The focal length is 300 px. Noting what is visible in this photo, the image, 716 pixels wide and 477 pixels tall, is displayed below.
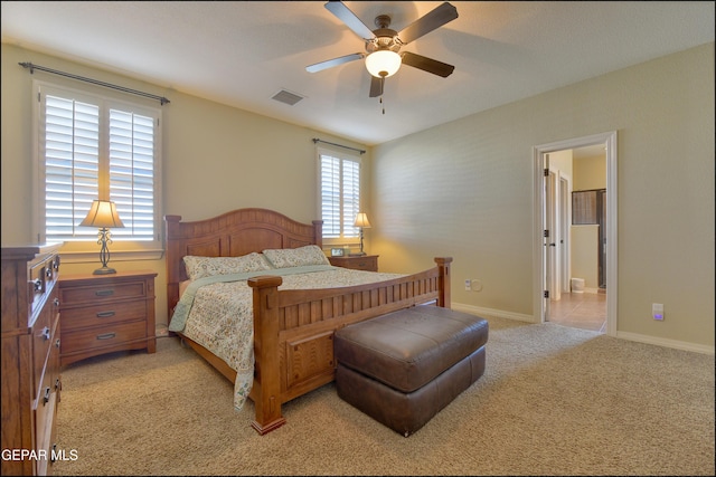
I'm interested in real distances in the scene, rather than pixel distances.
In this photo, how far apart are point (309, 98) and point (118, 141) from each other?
1.96 metres

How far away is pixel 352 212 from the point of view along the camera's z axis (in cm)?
503

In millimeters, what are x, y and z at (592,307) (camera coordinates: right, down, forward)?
(3272, 968, 4125)

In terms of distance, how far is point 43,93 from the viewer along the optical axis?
94.2 inches

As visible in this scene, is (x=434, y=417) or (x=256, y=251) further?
(x=256, y=251)

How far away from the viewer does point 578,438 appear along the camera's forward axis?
133 cm

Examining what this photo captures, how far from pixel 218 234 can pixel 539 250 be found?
3712mm

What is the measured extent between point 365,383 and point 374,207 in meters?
3.85

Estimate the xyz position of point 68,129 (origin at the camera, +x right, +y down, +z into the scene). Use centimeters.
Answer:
(-245, -93, 250)

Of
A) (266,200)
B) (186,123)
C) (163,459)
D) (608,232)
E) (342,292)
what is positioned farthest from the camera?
(266,200)

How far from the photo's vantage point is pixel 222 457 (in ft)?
4.47

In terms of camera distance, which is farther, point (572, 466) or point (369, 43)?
point (369, 43)

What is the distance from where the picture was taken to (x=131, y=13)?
3.16 ft

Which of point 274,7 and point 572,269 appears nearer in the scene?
point 274,7

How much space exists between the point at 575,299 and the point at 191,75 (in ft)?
19.4

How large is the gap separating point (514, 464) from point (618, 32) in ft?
8.11

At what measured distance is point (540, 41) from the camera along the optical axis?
2.33 meters

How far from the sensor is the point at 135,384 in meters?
2.09

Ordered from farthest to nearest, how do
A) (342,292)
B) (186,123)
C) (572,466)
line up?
(186,123) → (342,292) → (572,466)

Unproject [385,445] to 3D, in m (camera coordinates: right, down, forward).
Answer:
(0.13, 1.01, 1.44)

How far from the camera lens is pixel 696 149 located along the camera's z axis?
77 cm

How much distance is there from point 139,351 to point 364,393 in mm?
2216

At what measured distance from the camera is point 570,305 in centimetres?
430
